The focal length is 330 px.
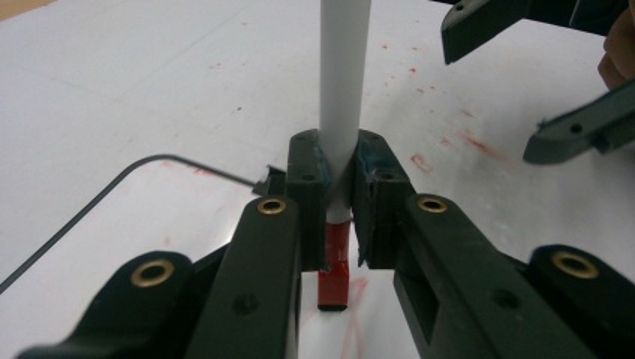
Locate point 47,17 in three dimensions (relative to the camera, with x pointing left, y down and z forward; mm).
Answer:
(230, -138, 274)

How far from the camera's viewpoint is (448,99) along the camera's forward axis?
0.774 feet

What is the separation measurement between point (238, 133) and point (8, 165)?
11.9 cm

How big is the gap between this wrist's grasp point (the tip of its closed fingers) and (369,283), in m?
0.059

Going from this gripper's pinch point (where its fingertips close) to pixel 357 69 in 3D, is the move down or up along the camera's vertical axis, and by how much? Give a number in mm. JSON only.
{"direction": "up", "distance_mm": 23}

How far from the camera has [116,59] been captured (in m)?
0.242

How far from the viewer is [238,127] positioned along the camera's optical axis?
0.200m

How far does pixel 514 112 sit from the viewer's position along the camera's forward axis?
0.232m

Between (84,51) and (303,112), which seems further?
(84,51)

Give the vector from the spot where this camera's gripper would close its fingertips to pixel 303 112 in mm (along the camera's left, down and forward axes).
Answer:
(14, -39, 106)

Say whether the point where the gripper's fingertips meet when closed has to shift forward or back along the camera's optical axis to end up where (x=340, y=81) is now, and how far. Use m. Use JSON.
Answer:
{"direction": "back", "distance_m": 0.026}

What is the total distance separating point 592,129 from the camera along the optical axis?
0.098 metres

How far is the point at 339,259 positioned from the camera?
0.107 m

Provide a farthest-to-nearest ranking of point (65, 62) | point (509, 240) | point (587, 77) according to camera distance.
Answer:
point (587, 77) > point (65, 62) > point (509, 240)

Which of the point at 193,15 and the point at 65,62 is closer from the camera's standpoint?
the point at 65,62

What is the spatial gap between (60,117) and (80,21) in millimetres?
134

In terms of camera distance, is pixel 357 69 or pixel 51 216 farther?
pixel 51 216

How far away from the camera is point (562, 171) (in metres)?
0.195

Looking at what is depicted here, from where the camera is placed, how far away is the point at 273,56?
0.853 ft

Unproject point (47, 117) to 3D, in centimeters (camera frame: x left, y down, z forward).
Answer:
(16.3, -3.8, 19.4)

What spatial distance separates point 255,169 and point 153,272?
0.120m

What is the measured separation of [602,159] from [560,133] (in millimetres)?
149

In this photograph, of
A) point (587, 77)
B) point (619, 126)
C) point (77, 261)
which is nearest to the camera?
point (619, 126)

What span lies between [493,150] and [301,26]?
0.200 metres

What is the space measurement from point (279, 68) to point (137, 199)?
0.144m

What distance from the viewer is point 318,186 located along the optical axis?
78mm

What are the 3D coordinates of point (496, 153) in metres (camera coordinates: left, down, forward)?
(-0.111, -0.017, 0.201)
